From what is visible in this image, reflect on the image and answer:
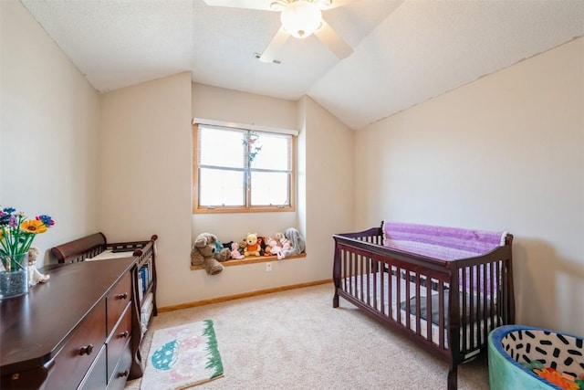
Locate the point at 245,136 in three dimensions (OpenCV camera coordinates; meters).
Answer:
(-0.62, -0.78, 3.18)

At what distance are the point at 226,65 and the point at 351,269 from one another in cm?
255

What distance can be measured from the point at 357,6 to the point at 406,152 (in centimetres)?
158

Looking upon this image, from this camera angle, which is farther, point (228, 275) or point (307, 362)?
point (228, 275)

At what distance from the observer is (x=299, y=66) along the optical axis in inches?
101

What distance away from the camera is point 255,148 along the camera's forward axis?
322 cm

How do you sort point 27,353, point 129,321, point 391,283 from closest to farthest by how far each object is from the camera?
point 27,353 → point 129,321 → point 391,283

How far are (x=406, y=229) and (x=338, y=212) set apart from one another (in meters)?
1.01

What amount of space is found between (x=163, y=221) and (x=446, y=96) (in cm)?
313

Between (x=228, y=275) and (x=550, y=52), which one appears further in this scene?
(x=228, y=275)

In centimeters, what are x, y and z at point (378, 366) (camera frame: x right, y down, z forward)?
(60, 119, 165)

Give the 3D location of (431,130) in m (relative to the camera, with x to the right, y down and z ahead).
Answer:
(1.45, -0.67, 2.47)

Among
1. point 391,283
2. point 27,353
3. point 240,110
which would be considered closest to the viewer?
point 27,353

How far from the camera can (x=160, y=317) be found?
236 centimetres

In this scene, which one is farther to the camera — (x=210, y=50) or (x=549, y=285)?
(x=210, y=50)

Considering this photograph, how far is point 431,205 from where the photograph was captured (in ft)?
8.09

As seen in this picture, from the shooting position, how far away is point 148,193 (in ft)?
8.07

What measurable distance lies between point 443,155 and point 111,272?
9.22 ft

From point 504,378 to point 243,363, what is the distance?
1545 mm

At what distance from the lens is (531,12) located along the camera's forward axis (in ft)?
4.91

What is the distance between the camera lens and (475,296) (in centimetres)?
178

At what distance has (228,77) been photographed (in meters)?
2.77

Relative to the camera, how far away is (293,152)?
3426mm
